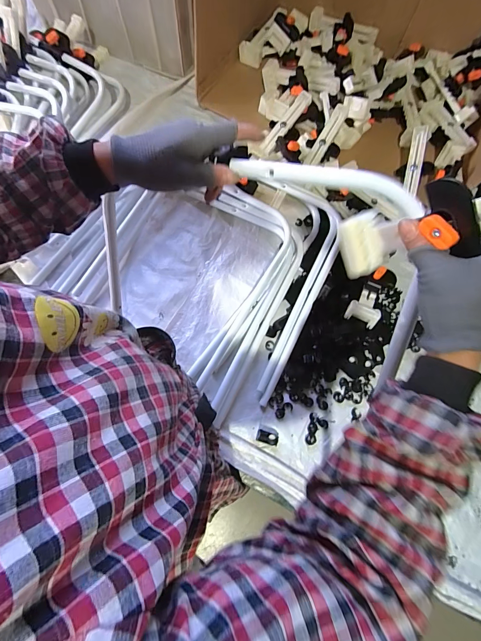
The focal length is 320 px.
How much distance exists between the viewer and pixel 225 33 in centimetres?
114.6

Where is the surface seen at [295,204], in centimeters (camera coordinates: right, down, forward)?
(13.5, -28.2, 76.8)

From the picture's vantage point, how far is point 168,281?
27.03 inches

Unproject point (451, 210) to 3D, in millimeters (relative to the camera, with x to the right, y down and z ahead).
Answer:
(170, -89, 254)

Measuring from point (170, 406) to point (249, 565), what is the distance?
11.7 cm

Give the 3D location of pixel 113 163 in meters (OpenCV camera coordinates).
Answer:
(-0.122, -0.151, 0.304)

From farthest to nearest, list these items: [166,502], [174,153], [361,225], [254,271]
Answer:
1. [254,271]
2. [361,225]
3. [174,153]
4. [166,502]

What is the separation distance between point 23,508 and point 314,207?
2.393 feet

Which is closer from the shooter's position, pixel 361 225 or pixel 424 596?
pixel 424 596

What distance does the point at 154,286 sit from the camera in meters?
0.68

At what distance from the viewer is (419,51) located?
88.4cm

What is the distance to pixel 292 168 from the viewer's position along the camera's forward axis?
0.31 meters

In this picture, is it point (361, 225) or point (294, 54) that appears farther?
point (294, 54)

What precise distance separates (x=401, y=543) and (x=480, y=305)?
184 mm

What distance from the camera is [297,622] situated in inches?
7.02

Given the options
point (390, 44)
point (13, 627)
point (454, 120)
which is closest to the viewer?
point (13, 627)

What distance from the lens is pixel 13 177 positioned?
29.2 centimetres

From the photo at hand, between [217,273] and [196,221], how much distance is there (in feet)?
0.48

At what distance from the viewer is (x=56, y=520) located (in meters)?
0.13

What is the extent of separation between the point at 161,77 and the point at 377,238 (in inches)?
34.68

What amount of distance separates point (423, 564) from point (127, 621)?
0.681ft

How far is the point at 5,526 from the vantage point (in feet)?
0.39

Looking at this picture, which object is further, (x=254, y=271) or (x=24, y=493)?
(x=254, y=271)
